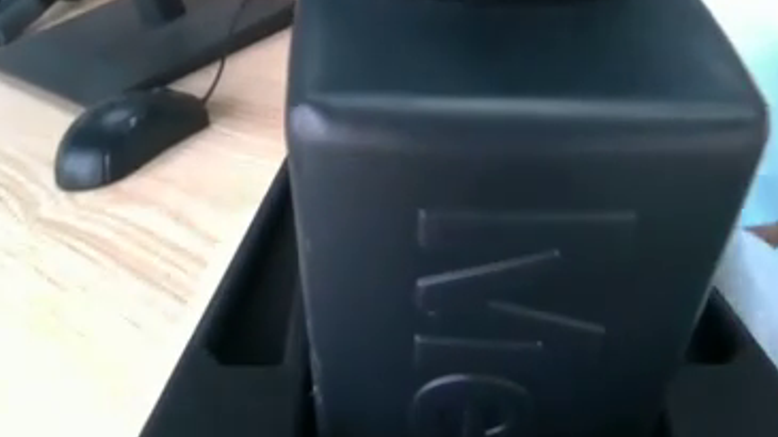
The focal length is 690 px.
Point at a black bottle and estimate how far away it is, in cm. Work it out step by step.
Pixel: (525, 107)
Opposite edges: (290, 144), (762, 144)
Size in pixels = 762 − 290 = 472 px
Physical size ≈ 3.6 cm
Distance = focal length × physical size ÷ size in pixels = 690 × 3.6 ÷ 472 = 5.3 cm
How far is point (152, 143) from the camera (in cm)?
39.0
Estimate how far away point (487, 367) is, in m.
0.067
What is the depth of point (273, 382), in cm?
7.7
